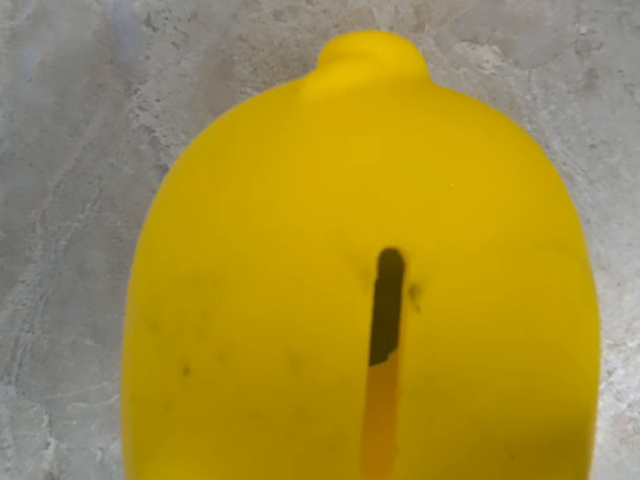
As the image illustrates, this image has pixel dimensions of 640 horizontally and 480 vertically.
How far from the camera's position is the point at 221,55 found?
181 mm

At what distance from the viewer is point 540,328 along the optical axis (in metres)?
0.093

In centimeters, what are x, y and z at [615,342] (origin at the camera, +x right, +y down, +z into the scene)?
(9.3, 2.9, 18.5)

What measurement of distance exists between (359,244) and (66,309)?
132 millimetres

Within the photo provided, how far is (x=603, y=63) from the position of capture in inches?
6.91

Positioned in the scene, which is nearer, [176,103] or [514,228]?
[514,228]

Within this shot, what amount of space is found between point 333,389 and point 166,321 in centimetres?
2.9

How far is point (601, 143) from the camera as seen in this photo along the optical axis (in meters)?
0.178

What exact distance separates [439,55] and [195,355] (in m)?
0.120

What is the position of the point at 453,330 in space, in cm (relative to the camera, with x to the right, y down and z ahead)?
(2.0, 1.2, 9.1)

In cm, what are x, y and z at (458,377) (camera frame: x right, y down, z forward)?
(2.1, 1.9, 9.1)

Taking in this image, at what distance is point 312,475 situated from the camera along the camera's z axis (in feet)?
0.304

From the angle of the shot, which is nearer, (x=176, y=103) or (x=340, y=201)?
(x=340, y=201)

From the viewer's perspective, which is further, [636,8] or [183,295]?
[636,8]

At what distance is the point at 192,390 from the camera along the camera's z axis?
3.83 inches

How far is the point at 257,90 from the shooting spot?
0.182 metres

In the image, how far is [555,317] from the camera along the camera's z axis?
95 millimetres

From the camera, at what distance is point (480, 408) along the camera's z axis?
92 mm

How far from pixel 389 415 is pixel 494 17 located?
129 millimetres

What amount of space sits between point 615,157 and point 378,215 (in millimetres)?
122
